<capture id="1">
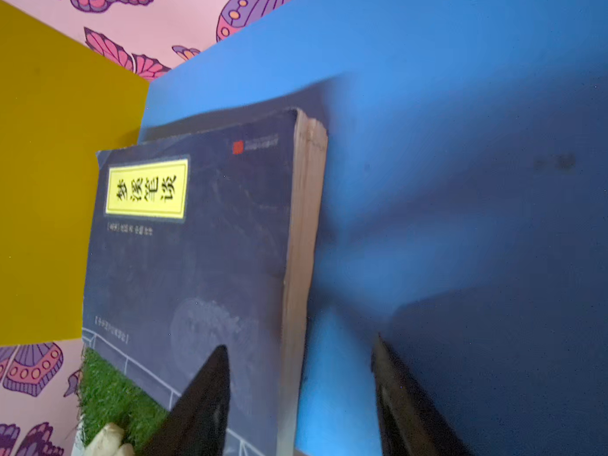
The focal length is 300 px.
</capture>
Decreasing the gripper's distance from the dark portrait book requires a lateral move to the left.
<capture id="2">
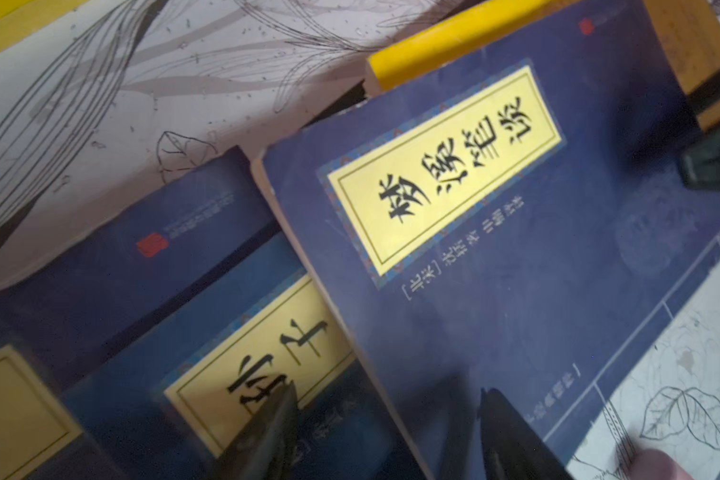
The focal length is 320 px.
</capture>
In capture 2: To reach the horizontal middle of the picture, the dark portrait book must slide left.
